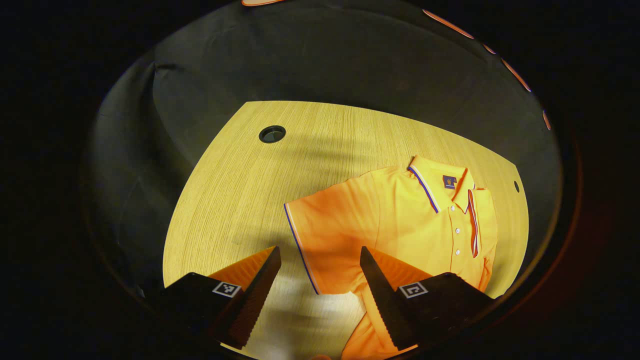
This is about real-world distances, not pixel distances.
As the crow flies, the spot at (251, 179) to the spot at (310, 77) is 0.303 metres.
Between the spot at (310, 77) and the spot at (457, 171), the greater distance from the camera belongs to the spot at (310, 77).
Going straight from the spot at (413, 176) to the spot at (419, 247) covers 0.140 metres.
